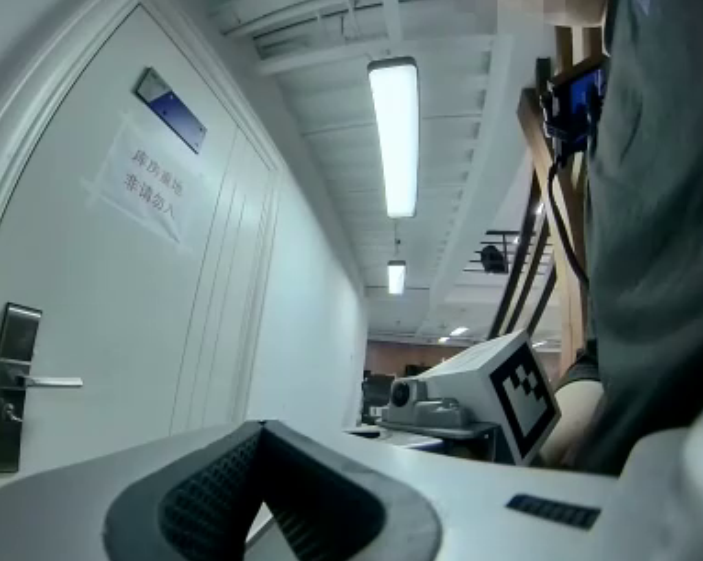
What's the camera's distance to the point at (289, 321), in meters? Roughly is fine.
1.52 m
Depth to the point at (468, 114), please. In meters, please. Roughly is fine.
1.56 m
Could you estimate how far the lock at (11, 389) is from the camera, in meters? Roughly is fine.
0.22 m
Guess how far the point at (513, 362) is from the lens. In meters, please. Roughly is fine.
0.17 m
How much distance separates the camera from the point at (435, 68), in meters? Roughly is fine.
1.29 m
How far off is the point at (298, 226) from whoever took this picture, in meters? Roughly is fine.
1.64 m
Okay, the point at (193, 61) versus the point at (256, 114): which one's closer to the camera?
the point at (193, 61)
